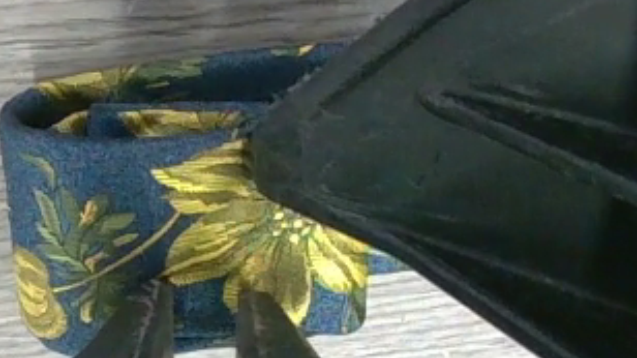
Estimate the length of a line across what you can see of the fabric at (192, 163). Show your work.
True size ≈ 5.0 cm
Opposite edges: (181, 60), (213, 344)
Apparent size = √((213 - 181)² + (344 - 60)²) = 286 px
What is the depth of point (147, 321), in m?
0.125
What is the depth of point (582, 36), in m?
0.091
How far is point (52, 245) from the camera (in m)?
0.140
